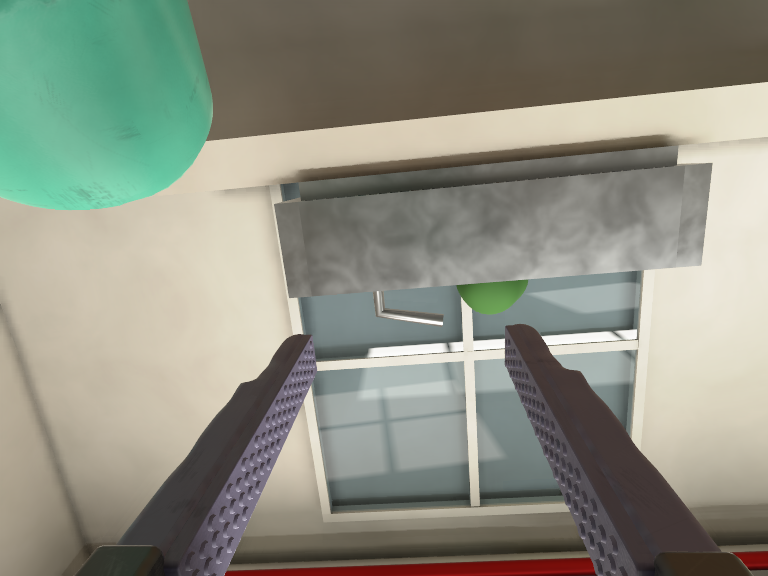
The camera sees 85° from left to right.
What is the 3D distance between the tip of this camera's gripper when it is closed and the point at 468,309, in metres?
1.10

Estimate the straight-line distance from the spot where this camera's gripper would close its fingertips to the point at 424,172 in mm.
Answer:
551

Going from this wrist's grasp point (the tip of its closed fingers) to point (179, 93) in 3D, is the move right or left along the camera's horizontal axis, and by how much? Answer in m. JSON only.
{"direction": "left", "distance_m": 0.058}

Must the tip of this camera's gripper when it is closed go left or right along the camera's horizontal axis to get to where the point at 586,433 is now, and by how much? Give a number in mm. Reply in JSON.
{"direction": "right", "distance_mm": 36}

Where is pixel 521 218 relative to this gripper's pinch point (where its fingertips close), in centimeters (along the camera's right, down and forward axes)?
(21.0, -13.5, 50.0)

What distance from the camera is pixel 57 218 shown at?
4.173 feet

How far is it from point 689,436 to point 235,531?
171.6cm

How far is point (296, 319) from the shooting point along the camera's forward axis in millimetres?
1264

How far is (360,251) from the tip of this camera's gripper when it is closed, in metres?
0.53

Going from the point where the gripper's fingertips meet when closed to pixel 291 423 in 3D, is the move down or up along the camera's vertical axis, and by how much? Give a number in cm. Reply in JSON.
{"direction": "down", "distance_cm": 2.0}

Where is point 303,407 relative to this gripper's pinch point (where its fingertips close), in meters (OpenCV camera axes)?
(-0.282, 0.380, 1.247)

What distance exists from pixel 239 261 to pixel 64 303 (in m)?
0.60

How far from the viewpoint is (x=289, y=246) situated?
694 mm

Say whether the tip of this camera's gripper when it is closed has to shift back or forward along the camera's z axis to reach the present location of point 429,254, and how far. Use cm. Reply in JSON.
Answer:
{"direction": "forward", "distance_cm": 52.2}

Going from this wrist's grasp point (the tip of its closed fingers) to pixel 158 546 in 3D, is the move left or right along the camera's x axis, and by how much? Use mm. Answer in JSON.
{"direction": "left", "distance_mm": 50}

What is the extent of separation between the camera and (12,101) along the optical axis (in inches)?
2.86

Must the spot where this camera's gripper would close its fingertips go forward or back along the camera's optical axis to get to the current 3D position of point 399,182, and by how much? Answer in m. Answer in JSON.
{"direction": "forward", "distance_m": 0.512}

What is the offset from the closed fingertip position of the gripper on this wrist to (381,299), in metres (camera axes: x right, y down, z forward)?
(-0.016, 0.007, 0.971)

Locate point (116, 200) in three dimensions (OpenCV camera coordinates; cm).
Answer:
(-6.9, -2.2, 10.7)

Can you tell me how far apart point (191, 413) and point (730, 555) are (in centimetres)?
159.7
